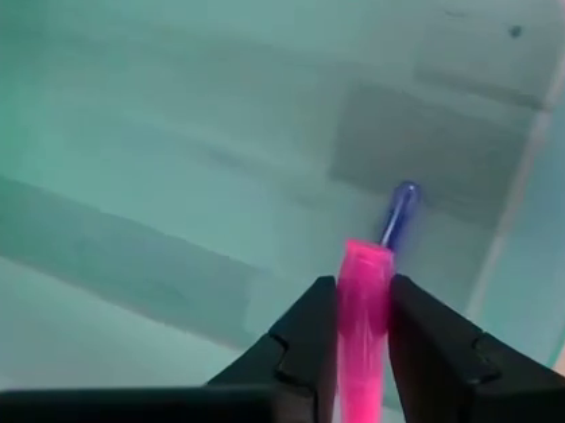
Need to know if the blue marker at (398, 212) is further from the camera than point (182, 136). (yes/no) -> no
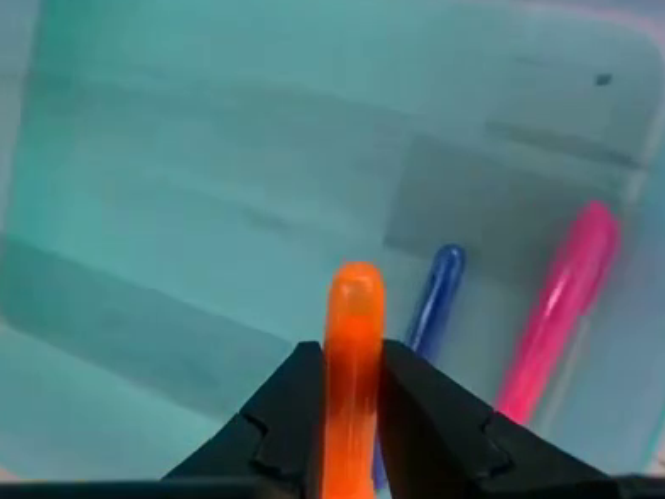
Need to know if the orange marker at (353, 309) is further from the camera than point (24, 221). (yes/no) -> no
